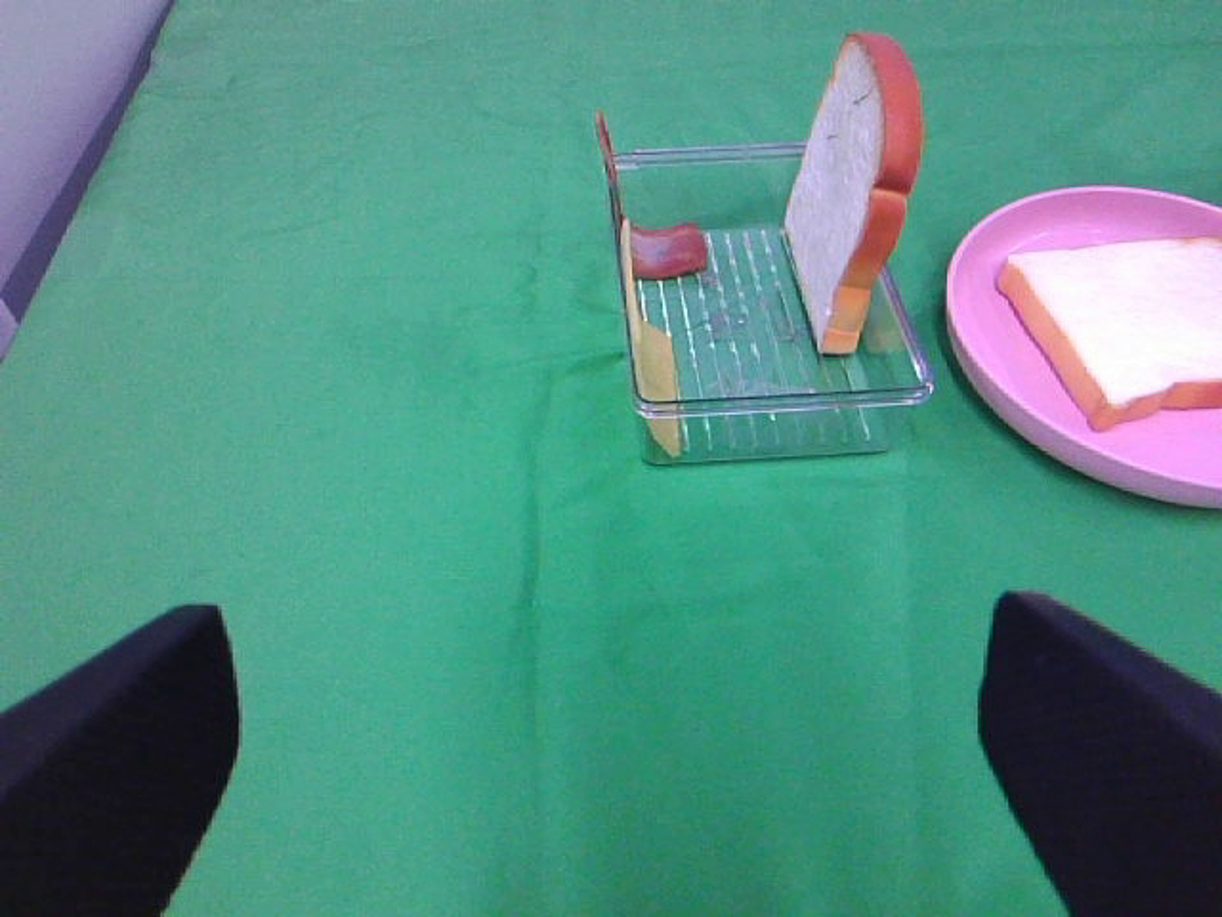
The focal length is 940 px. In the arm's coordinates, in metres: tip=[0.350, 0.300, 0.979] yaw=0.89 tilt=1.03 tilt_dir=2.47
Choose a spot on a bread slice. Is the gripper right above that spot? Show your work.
Bread slice: pixel (846, 211)
Spot straight below the gripper: below the picture
Gap right in the picture ≈ 0.117 m
Gap up in the picture ≈ 0.301 m
Picture right, in the arm's axes = (cos(yaw), sin(yaw)) = (cos(0.89), sin(0.89)) = (0.629, 0.777)
Picture up, in the arm's axes = (-sin(yaw), cos(yaw)) = (-0.777, 0.629)
Move = gap right · picture right + gap up · picture up = 0.117 · (0.629, 0.777) + 0.301 · (-0.777, 0.629) = (-0.160, 0.280) m
Target = tip + move = (0.350, 0.300) + (-0.160, 0.280) = (0.190, 0.580) m
Length of the move = √((-0.160)² + 0.280²) = 0.322 m
Lined up (within 0.02 m)? 0.322 ≥ 0.02, so no
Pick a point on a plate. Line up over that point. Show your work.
Plate: pixel (1165, 457)
Spot straight below the gripper: below the picture
Gap right in the picture ≈ 0.263 m
Gap up in the picture ≈ 0.206 m
Picture right, in the arm's axes = (cos(yaw), sin(yaw)) = (cos(0.89), sin(0.89)) = (0.629, 0.777)
Picture up, in the arm's axes = (-sin(yaw), cos(yaw)) = (-0.777, 0.629)
Move = gap right · picture right + gap up · picture up = 0.263 · (0.629, 0.777) + 0.206 · (-0.777, 0.629) = (0.005, 0.334) m
Target = tip + move = (0.350, 0.300) + (0.005, 0.334) = (0.355, 0.634) m
Length of the move = √(0.005² + 0.334²) = 0.334 m
Lined up to begin with (within 0.02 m)? 0.334 ≥ 0.02, so no
